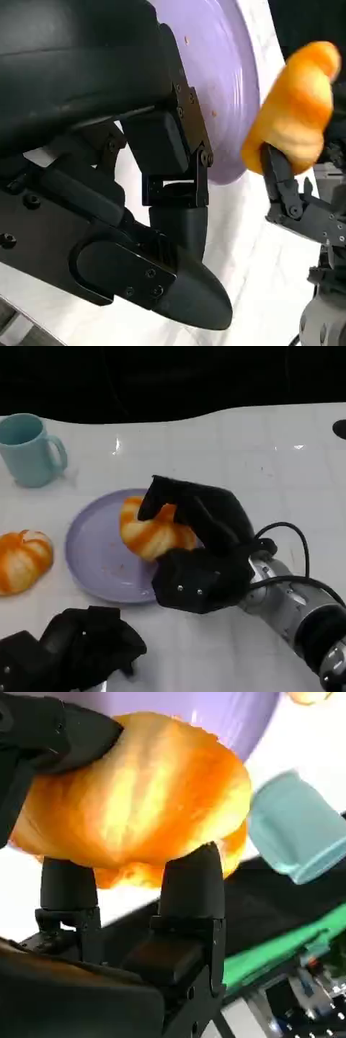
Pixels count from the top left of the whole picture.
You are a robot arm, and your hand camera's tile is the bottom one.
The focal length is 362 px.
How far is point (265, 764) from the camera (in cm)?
34.0
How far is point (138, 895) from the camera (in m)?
0.44
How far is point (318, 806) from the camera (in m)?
0.35
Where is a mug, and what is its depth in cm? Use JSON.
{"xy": [302, 830], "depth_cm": 34.9}
